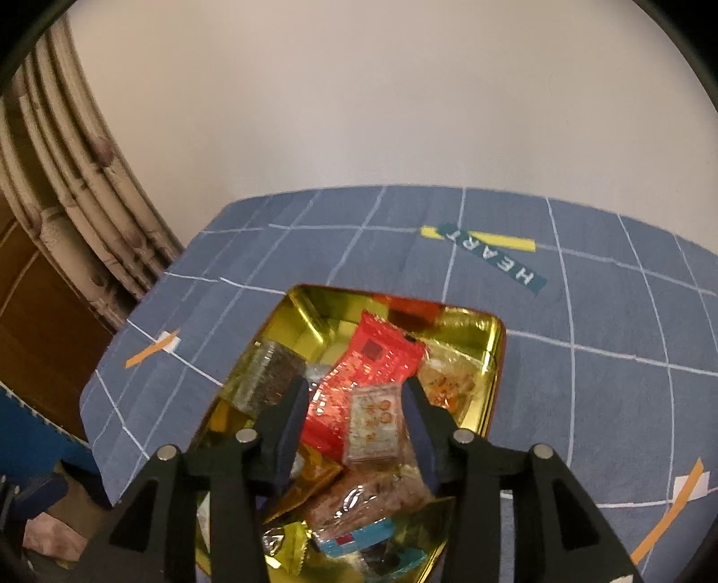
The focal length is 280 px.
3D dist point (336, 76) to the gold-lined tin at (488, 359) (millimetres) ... 403
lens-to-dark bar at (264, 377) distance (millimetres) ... 189
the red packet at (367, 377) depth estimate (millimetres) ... 188
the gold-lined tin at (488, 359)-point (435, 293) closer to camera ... gold-lined tin at (488, 359)
